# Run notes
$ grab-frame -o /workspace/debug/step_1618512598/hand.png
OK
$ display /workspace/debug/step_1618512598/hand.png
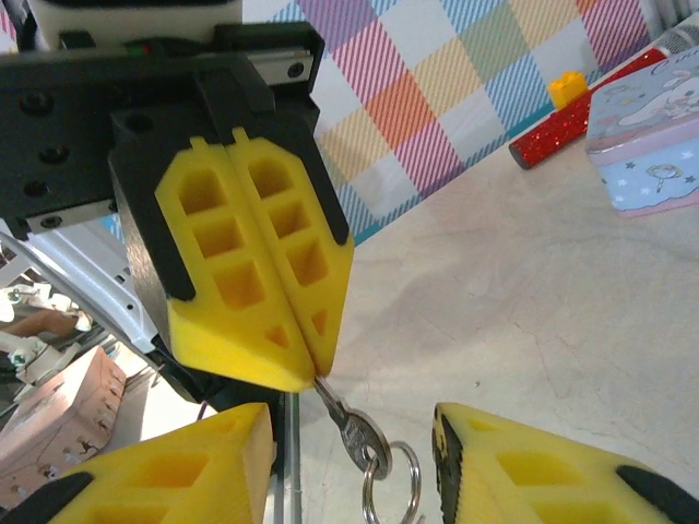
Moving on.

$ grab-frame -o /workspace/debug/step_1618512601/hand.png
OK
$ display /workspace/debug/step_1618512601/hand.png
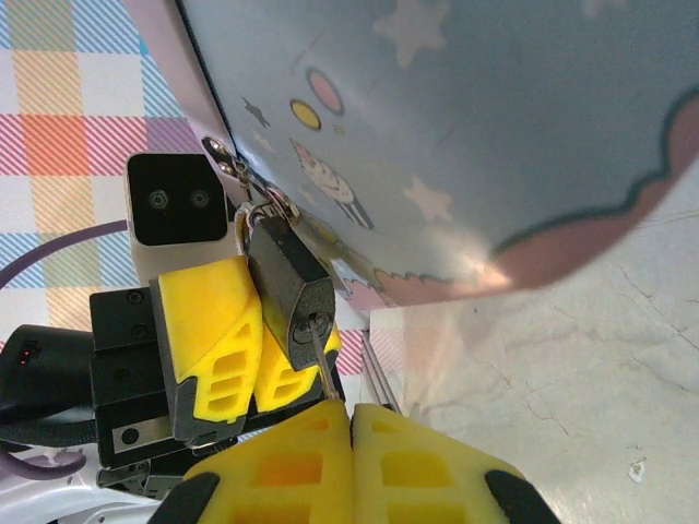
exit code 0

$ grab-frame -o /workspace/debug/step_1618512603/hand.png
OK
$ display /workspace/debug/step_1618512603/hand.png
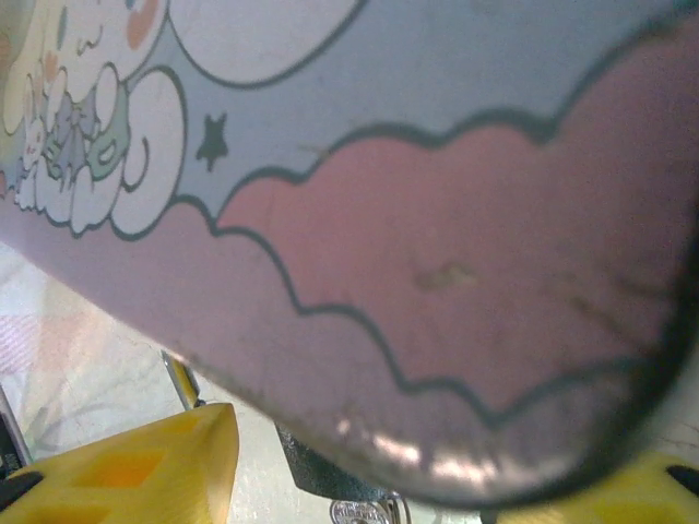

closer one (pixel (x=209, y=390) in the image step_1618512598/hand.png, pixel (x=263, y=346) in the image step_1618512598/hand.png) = pixel (x=263, y=346) in the image step_1618512598/hand.png
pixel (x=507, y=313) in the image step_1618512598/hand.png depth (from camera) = 376 mm
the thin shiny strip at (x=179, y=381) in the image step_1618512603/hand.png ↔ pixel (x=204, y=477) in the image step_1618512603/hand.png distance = 118 mm
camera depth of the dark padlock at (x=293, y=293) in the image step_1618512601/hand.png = 102 mm
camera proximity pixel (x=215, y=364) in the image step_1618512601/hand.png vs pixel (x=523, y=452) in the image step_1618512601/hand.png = pixel (x=215, y=364) in the image step_1618512601/hand.png
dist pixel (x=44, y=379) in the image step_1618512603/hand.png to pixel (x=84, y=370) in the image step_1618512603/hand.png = 86 mm
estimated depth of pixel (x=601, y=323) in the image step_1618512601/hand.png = 161 mm
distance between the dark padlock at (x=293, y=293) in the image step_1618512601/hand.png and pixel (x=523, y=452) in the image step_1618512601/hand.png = 180 mm
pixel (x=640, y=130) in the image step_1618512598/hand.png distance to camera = 330 mm
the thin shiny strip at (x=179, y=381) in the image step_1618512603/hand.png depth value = 182 mm
